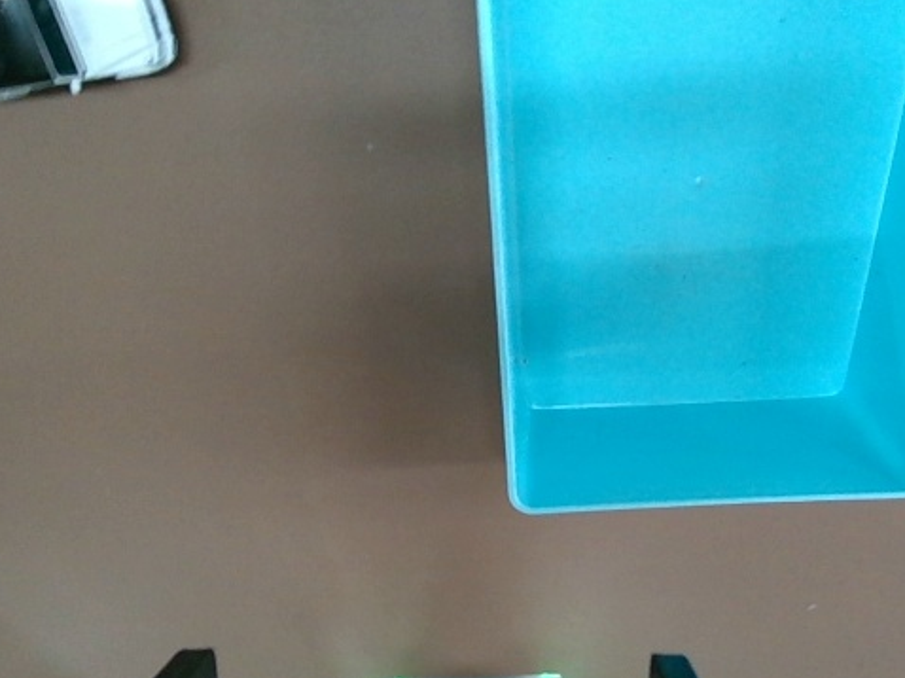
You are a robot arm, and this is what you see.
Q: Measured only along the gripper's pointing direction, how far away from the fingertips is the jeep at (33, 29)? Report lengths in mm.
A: 226 millimeters
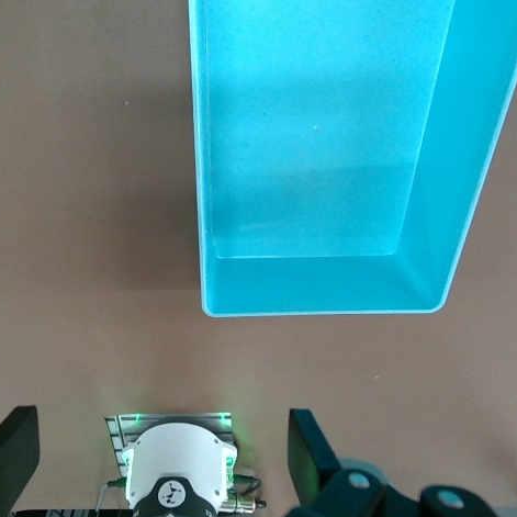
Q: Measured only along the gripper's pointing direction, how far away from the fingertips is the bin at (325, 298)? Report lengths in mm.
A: 276 millimeters
